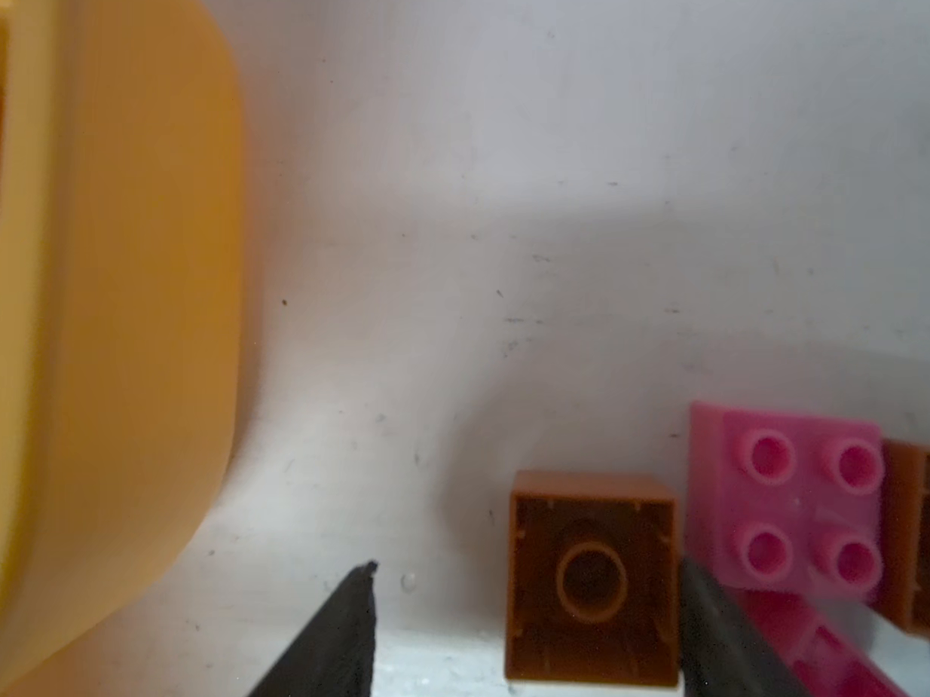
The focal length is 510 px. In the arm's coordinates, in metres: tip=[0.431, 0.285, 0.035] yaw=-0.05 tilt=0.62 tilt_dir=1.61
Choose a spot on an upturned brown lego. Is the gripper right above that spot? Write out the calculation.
Upturned brown lego: at (591, 578)
Where the gripper would land: (532, 583)
Offset right in the image ≈ 0.012 m
Offset up in the image ≈ 0.002 m
Image right, in the arm's axes = (cos(yaw), sin(yaw)) = (cos(-0.05), sin(-0.05)) = (0.999, -0.050)
Image up, in the arm's axes = (-sin(yaw), cos(yaw)) = (0.050, 0.999)
Move = offset right · image right + offset up · image up = 0.012 · (0.999, -0.050) + 0.002 · (0.050, 0.999) = (0.012, 0.001) m
Target = tip + move = (0.431, 0.285) + (0.012, 0.001) = (0.443, 0.286) m
Distance to move = √(0.012² + 0.001²) = 0.012 m
Lined up (within 0.02 m)? 0.012 < 0.02, so yes
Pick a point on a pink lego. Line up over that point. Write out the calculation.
Pink lego: at (787, 499)
Where the gripper would land: (532, 583)
Offset right in the image ≈ 0.050 m
Offset up in the image ≈ 0.017 m
Image right, in the arm's axes = (cos(yaw), sin(yaw)) = (cos(-0.05), sin(-0.05)) = (0.999, -0.050)
Image up, in the arm's axes = (-sin(yaw), cos(yaw)) = (0.050, 0.999)
Move = offset right · image right + offset up · image up = 0.050 · (0.999, -0.050) + 0.017 · (0.050, 0.999) = (0.051, 0.014) m
Target = tip + move = (0.431, 0.285) + (0.051, 0.014) = (0.482, 0.299) m
Distance to move = √(0.051² + 0.014²) = 0.053 m
Lined up already (within 0.02 m)? 0.053 ≥ 0.02, so no
